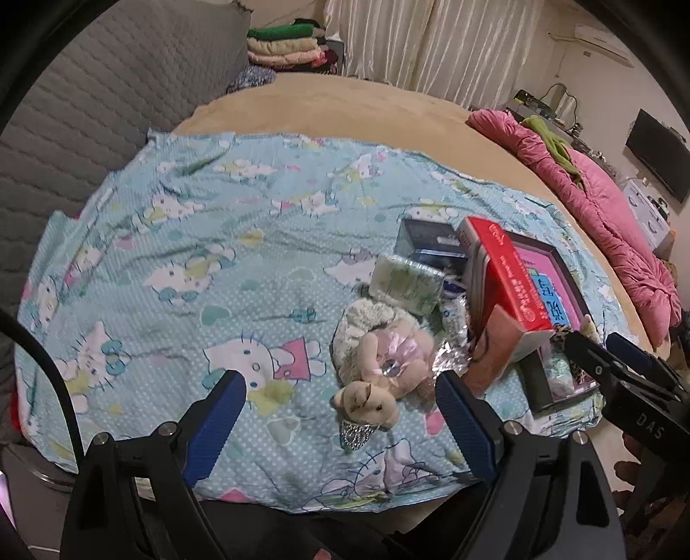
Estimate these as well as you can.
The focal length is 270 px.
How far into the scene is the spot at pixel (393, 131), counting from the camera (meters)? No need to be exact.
Roughly 0.68 meters.
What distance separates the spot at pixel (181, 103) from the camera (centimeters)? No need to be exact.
57 centimeters.
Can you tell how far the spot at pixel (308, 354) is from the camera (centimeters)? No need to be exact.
About 26 centimeters.
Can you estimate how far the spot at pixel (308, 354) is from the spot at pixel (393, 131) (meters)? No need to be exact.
My estimate is 0.73 meters.
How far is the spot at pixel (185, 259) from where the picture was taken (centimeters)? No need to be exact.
That's 30 centimeters.
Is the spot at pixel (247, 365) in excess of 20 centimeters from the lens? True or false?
true
